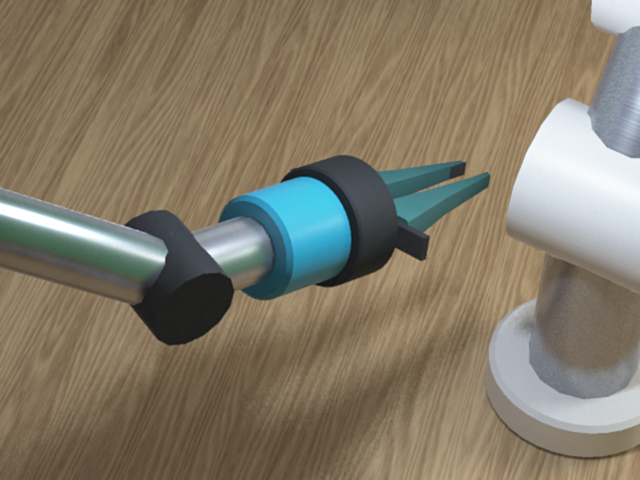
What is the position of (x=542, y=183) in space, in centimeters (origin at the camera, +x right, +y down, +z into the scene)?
(15.0, -3.8, 149.0)

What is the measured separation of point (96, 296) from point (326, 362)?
18.7 centimetres

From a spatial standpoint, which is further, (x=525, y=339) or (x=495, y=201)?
(x=495, y=201)

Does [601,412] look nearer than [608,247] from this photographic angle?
No

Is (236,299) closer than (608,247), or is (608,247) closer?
(608,247)

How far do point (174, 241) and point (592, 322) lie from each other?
15.04 inches

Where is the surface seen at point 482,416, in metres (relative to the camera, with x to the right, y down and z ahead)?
(0.121, 0.131, 1.643)

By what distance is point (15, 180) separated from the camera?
1.792 meters

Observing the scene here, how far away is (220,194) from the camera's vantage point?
5.881 ft

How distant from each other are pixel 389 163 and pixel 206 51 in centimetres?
20.4

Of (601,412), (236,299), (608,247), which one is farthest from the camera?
(236,299)

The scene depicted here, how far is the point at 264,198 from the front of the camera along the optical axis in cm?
135.4

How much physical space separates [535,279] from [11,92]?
0.473 metres

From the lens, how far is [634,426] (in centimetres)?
160.4

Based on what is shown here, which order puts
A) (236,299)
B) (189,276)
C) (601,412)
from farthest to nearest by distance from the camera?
1. (236,299)
2. (601,412)
3. (189,276)

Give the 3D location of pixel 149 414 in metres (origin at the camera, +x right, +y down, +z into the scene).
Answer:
(-0.125, 0.128, 1.628)

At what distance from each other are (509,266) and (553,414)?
18.5cm

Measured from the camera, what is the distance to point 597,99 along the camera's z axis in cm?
150.4

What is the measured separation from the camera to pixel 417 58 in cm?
192.3

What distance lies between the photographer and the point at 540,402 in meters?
1.609

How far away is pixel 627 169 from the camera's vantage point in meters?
1.476

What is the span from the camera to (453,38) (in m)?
1.944
